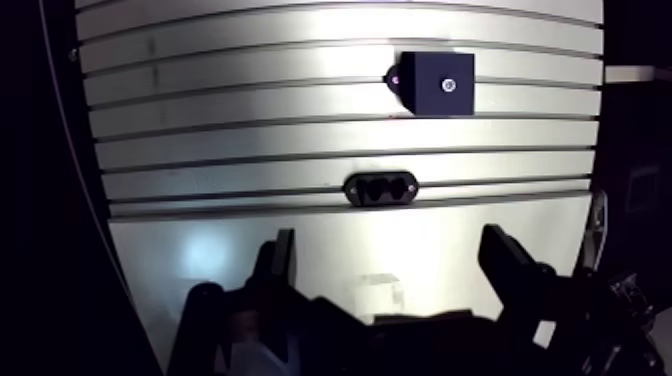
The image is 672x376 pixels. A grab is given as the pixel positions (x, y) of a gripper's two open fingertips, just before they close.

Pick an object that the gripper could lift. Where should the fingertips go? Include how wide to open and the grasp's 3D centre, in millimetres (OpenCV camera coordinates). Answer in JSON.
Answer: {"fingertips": [[431, 118], [432, 45]], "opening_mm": 90, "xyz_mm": [133, -131, 434]}

